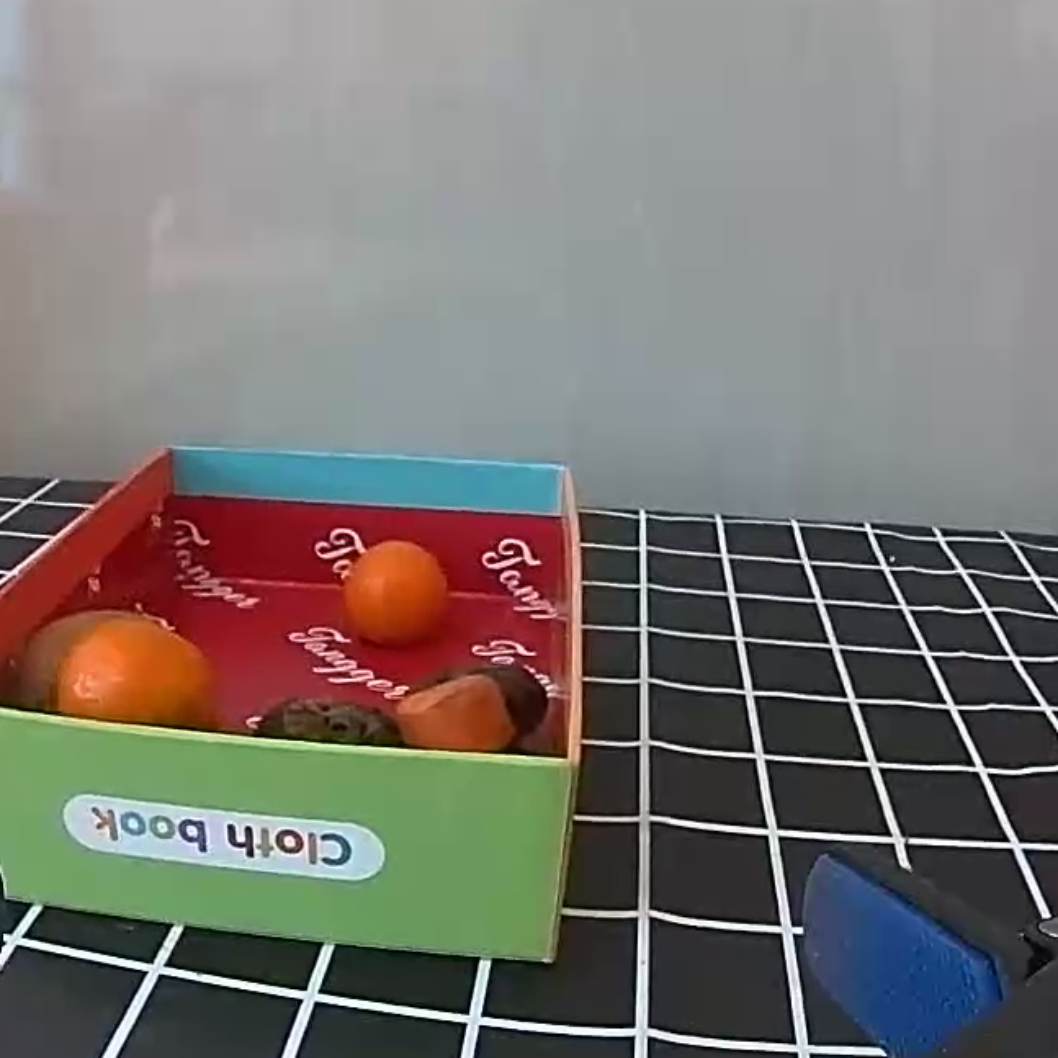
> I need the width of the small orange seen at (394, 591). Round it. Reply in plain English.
The real-world width of the small orange seen at (394, 591) is close to 0.04 meters.
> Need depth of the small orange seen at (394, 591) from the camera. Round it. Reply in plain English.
The small orange seen at (394, 591) is at a depth of 0.45 meters.
